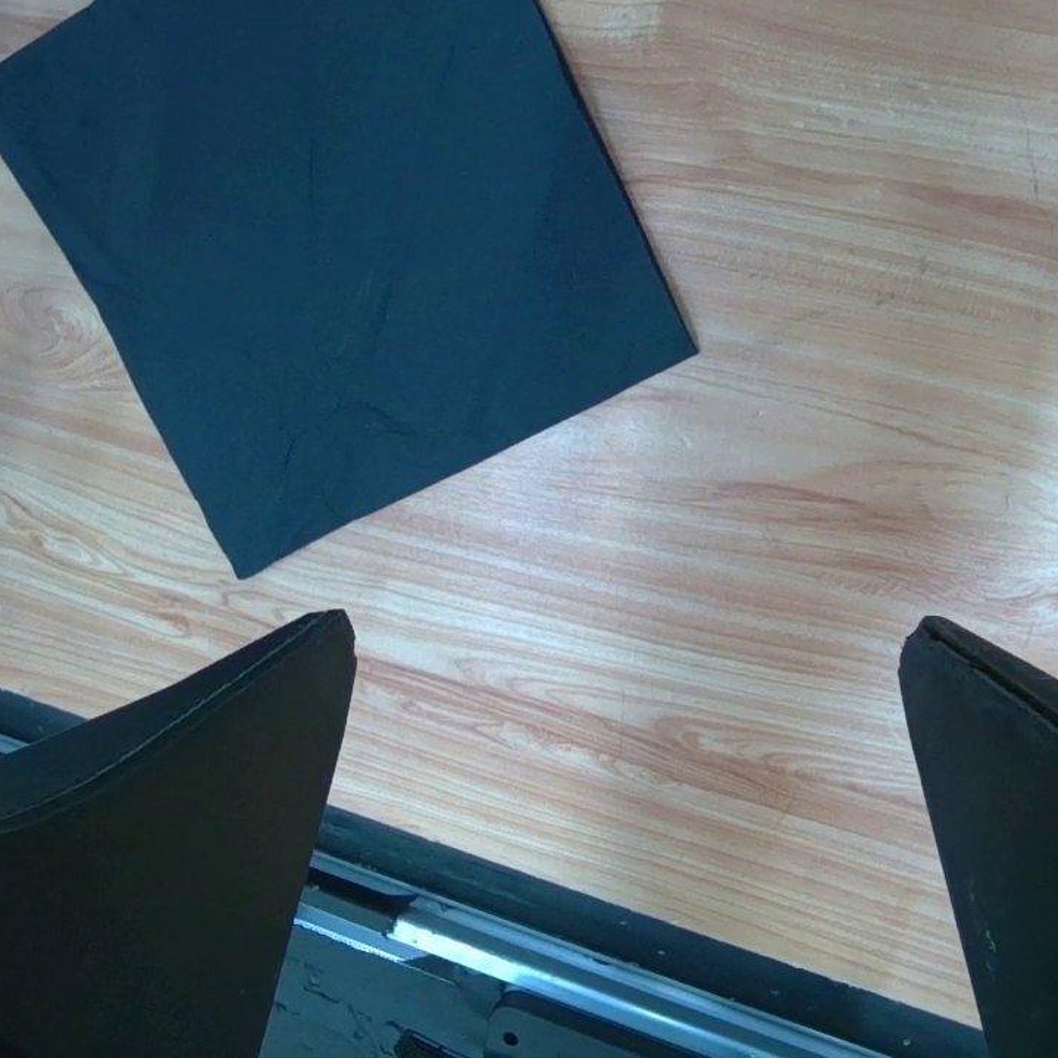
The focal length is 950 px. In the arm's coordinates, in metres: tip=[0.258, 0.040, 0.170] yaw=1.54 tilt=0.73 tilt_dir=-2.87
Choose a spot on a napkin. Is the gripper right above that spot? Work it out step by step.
Napkin: at (328, 265)
Where the gripper would land: (757, 488)
Error right in the picture ≈ -0.146 m
Error up in the picture ≈ 0.073 m
Picture right, in the arm's axes = (cos(yaw), sin(yaw)) = (cos(1.54), sin(1.54)) = (0.031, 1.000)
Picture up, in the arm's axes = (-sin(yaw), cos(yaw)) = (-1.000, 0.031)
Move = error right × picture right + error up × picture up = -0.146 × (0.031, 1.000) + 0.073 × (-1.000, 0.031) = (-0.078, -0.144) m
Goal = tip + move = (0.258, 0.040) + (-0.078, -0.144) = (0.180, -0.104) m
Distance to move = √((-0.078)² + (-0.144)²) = 0.164 m
Lined up (within 0.02 m)? 0.164 ≥ 0.02, so no
